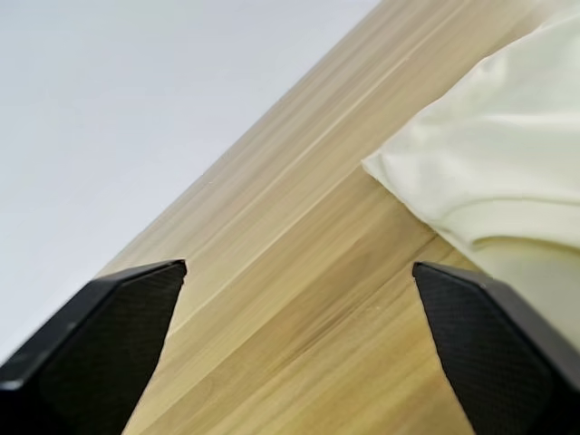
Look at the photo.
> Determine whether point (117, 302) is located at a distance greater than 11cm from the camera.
no
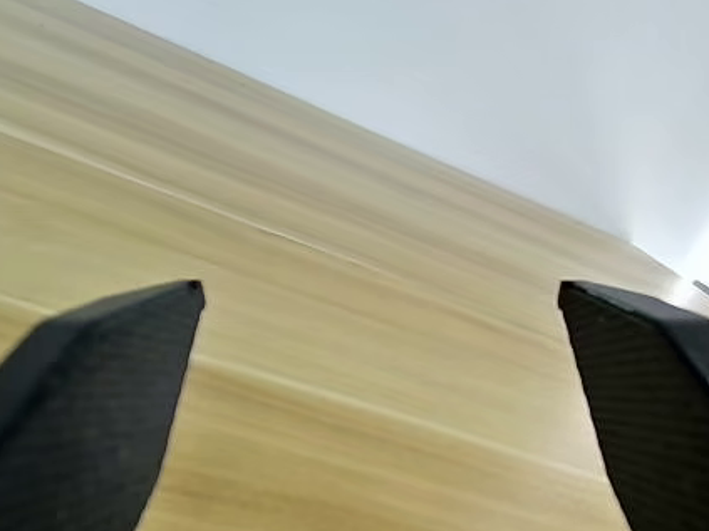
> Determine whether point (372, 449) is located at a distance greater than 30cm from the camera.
no
